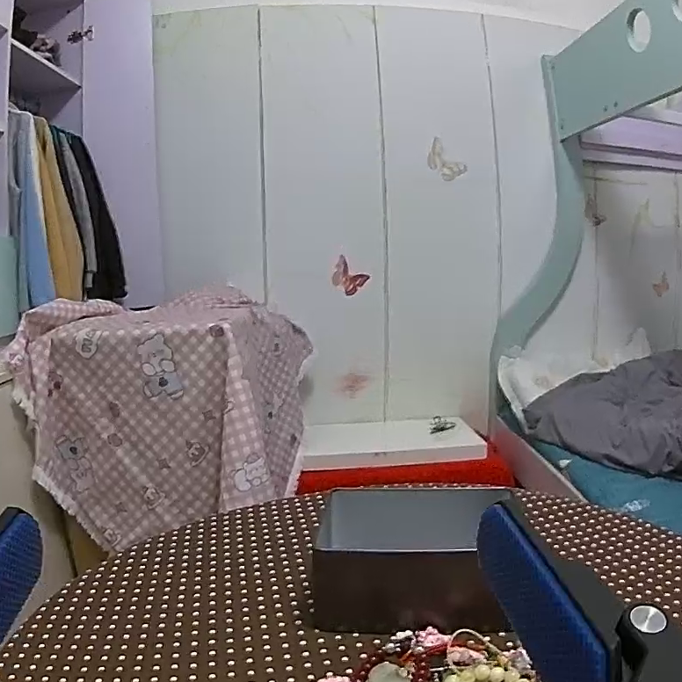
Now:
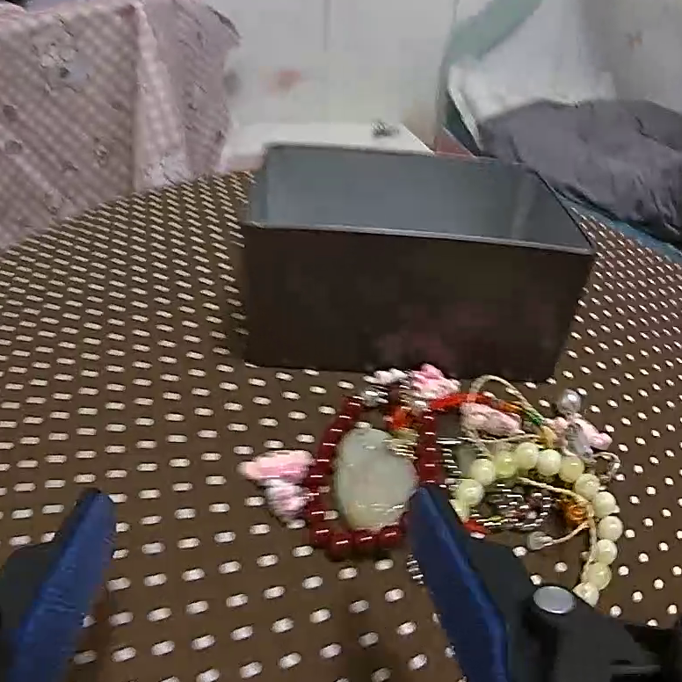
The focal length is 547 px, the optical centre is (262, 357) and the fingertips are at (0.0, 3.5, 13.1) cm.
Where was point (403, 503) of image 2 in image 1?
out of view
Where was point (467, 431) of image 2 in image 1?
[449, 662]
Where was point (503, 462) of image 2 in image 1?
[465, 677]
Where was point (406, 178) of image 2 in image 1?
[422, 508]
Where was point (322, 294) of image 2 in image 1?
[364, 588]
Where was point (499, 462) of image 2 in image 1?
[463, 677]
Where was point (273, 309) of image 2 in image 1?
[332, 597]
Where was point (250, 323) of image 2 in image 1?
[316, 605]
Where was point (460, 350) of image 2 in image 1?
[451, 616]
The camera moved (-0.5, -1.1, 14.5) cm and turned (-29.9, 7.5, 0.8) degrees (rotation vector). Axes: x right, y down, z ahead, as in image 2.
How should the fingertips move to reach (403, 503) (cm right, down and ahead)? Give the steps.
In image 1: out of view, so can't triangulate
Depth ≈ 16.6 cm
Right of the camera ≈ 4.5 cm
Down from the camera ≈ 4.7 cm
Offset = (right, down, depth) - fingertips = (4.5, 4.7, 16.6) - (0.0, 3.5, 13.1) = (4.5, 1.2, 3.5) cm
Between the fingers? no
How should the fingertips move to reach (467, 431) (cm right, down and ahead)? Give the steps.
In image 1: (449, 662)
Lens distortion: too large to triangulate
Depth ≈ 19.1 cm
Right of the camera ≈ 7.6 cm
Down from the camera ≈ 2.8 cm
Offset = (right, down, depth) - fingertips = (7.6, 2.8, 19.1) - (0.0, 3.5, 13.1) = (7.6, -0.7, 6.0) cm
Between the fingers? no
